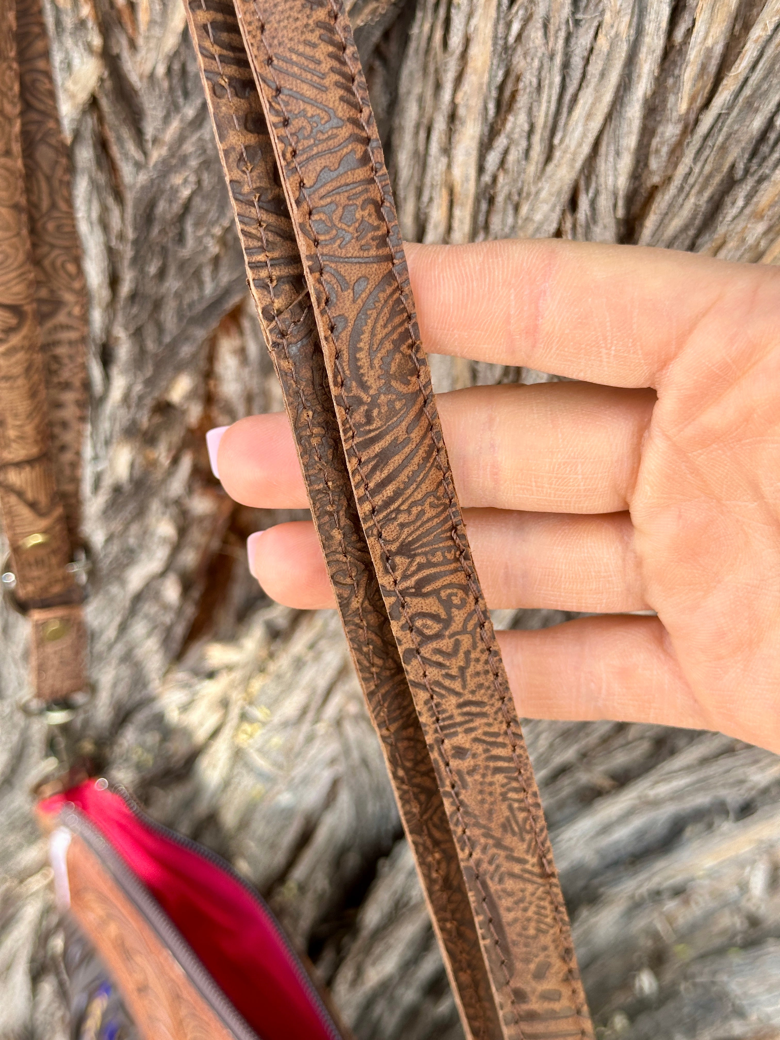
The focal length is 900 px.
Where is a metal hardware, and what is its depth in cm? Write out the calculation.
Pixel: (57, 706)
Opposite edges: (24, 712), (91, 698)
Apparent size = √((91 - 24)² + (712 - 698)²) = 68 px
Real size ≈ 1.9 cm
Depth = focal length · real size / apparent size = 900 · 1.9 / 68 = 25.1 cm
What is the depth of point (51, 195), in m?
0.219
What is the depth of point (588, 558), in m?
0.218
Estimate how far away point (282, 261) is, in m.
0.158
